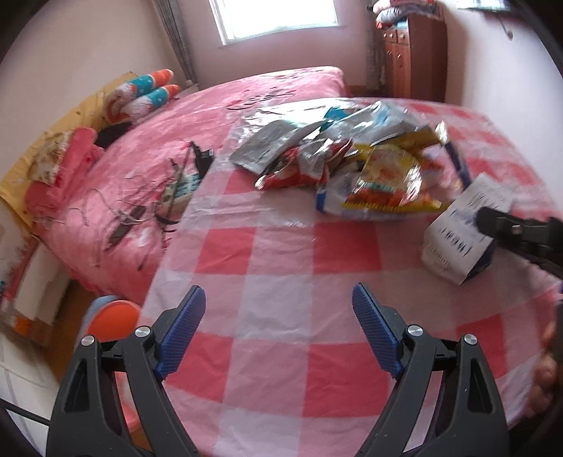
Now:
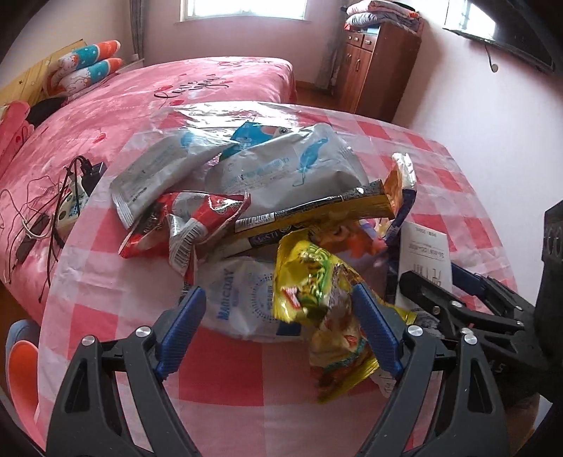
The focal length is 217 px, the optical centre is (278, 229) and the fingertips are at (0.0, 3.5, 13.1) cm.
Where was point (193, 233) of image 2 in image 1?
[323, 154]
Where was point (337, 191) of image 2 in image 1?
[403, 132]
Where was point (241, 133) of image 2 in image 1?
[330, 114]
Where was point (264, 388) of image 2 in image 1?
[380, 256]
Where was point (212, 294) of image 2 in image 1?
[339, 191]
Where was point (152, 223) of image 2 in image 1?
[282, 164]
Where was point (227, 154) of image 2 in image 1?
[325, 127]
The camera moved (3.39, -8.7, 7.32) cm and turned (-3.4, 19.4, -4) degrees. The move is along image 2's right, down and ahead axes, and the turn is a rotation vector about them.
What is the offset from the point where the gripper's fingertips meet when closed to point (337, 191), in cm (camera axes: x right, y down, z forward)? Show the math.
In image 1: (403, 132)
Lens distortion: too large to triangulate
Depth ≈ 15.2 cm
Right of the camera ≈ 4.3 cm
Down from the camera ≈ -2.8 cm
Offset = (right, down, depth) - fingertips = (4.3, -2.8, 15.2) - (0.0, 3.5, 13.1) = (4.3, -6.3, 2.1) cm
Between the fingers? no
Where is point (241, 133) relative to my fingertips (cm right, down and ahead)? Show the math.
In image 1: (330, 114)
Lens distortion: too large to triangulate
Depth ≈ 22.8 cm
Right of the camera ≈ -4.2 cm
Down from the camera ≈ -11.1 cm
Offset = (right, down, depth) - fingertips = (-4.2, -11.1, 22.8) - (0.0, 3.5, 13.1) = (-4.2, -14.6, 9.7) cm
Between the fingers? no
